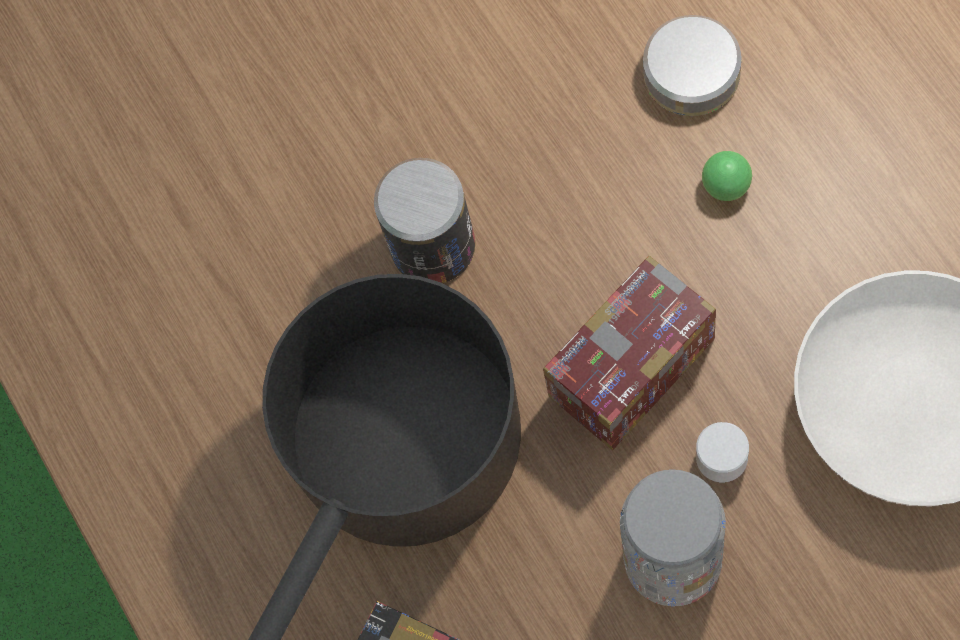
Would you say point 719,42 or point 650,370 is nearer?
point 650,370

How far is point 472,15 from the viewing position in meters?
1.817

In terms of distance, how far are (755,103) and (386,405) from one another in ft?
1.374

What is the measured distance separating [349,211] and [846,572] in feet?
1.729

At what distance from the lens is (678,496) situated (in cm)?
150.4

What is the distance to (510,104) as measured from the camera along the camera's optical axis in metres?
1.784

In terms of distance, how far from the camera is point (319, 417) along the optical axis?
169.8cm

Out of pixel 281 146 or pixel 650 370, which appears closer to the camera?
pixel 650 370

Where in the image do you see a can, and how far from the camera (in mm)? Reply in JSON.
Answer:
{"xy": [692, 65], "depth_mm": 1741}

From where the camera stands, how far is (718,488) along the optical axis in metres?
1.649

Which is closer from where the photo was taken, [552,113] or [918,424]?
[918,424]

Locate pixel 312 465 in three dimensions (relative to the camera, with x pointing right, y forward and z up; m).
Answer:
(-0.140, 1.684, -0.122)

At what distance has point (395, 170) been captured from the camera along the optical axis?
165.1 centimetres

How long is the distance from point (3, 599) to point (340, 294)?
3.789 ft

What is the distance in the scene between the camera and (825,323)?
1.648 m

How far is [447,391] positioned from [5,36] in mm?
545

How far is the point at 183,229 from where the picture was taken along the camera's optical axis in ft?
5.815

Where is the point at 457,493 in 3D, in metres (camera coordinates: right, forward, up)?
(-0.017, 1.551, -0.134)
